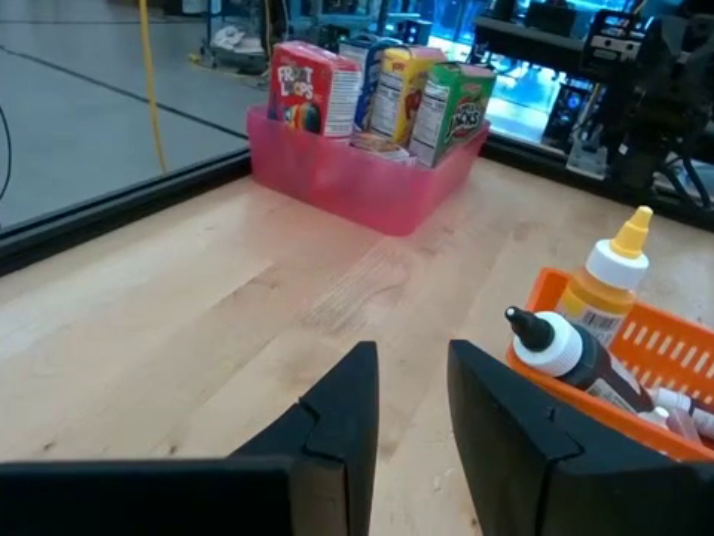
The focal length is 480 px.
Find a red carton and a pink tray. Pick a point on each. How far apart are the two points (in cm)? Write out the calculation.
Red carton: pixel (317, 79), depth ≈ 40.6 cm
Pink tray: pixel (386, 194), depth ≈ 40.5 cm
Offset across the image ≈ 11.3 cm
Depth offset = 40.6 - 40.5 = 0.1 cm
Distance = √(offset across the image² + depth offset²) = √(11.3² + 0.1²) = 11.3 cm
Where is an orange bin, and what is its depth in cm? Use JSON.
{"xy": [683, 358], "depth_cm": 28.6}
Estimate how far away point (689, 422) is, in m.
0.266
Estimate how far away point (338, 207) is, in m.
0.435
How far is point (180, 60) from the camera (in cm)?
435.8
